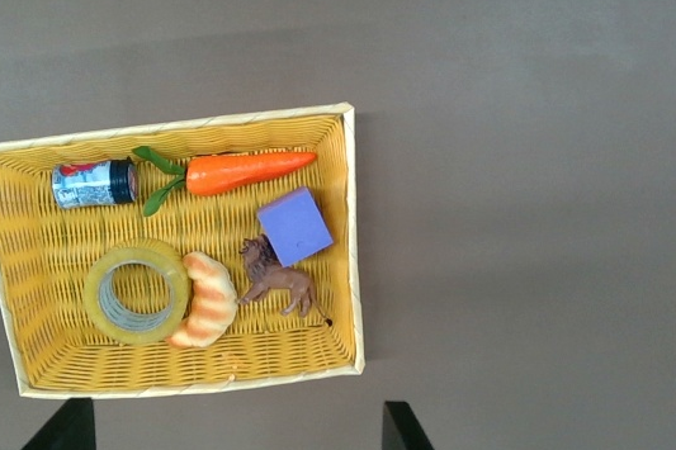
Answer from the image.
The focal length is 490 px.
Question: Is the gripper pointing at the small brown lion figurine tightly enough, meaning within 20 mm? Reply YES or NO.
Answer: NO

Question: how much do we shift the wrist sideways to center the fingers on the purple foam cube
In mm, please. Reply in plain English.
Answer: Should be 35 mm to the right.

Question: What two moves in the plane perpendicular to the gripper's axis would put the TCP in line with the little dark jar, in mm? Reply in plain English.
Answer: 172 mm to the left and 72 mm up should do it.

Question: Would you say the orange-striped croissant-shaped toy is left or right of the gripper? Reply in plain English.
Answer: Should be left.

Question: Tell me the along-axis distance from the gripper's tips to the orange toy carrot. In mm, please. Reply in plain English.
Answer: That'd be 374 mm.

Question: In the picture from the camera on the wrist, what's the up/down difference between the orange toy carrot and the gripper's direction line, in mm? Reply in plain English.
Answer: Approximately 84 mm up.

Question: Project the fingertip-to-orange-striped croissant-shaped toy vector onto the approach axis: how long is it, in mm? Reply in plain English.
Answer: Approx. 383 mm.

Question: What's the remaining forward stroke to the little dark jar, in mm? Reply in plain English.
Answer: Approximately 355 mm.

